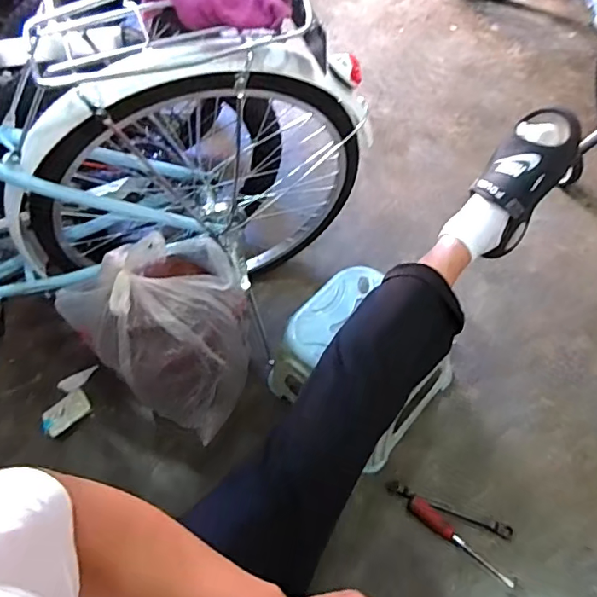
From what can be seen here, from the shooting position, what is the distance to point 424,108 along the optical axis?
4.714ft

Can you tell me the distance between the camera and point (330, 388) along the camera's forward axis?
68.3cm

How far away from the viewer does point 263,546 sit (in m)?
0.549

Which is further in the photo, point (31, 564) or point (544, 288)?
point (544, 288)

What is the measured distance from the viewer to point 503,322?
3.508 feet

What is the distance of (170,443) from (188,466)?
0.186ft

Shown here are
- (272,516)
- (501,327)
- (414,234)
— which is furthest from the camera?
(414,234)

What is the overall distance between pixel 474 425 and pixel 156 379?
0.595 m

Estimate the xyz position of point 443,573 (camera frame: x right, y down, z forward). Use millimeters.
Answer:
(240, 454, 833)

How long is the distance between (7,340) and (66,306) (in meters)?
0.461

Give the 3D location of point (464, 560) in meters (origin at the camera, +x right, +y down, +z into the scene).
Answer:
(0.273, 0.431, 0.831)

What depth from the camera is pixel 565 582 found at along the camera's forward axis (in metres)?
0.826

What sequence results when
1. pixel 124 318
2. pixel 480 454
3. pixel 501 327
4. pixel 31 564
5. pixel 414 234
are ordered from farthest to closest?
1. pixel 414 234
2. pixel 501 327
3. pixel 480 454
4. pixel 124 318
5. pixel 31 564

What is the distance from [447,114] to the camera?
1415 mm

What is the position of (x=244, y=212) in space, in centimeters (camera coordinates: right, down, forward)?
(-9.7, -15.3, 90.1)

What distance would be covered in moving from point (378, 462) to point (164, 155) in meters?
0.680

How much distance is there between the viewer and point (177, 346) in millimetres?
765

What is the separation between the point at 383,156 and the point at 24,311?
3.152ft

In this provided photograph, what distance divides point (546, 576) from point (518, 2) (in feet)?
5.576

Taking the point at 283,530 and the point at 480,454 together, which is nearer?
the point at 283,530

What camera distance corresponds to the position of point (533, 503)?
2.903 feet

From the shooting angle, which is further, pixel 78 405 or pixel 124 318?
pixel 78 405

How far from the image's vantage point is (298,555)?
58.9cm
